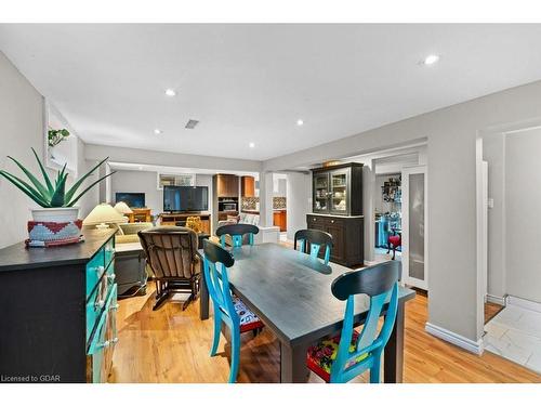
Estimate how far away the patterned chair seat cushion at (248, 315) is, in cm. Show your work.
Edge pixels: (233, 295), (242, 333)
Real size ≈ 29.0 cm
Size in the image = √((242 - 233)² + (333 - 295)²) = 39 px
Focal length ≈ 230 px
Depth = focal length · real size / size in the image = 230 · 29.0 / 39 = 171.0 cm
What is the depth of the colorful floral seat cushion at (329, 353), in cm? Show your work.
Edge pixels: (307, 366), (359, 334)
Real size ≈ 34.8 cm
Size in the image = √((359 - 307)² + (366 - 334)²) = 61 px
Depth = focal length · real size / size in the image = 230 · 34.8 / 61 = 131.2 cm
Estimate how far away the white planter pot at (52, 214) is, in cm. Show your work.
Edge pixels: (31, 215), (79, 214)
Real size ≈ 24.3 cm
Size in the image = √((79 - 31)² + (215 - 214)²) = 48 px
Depth = focal length · real size / size in the image = 230 · 24.3 / 48 = 116.4 cm
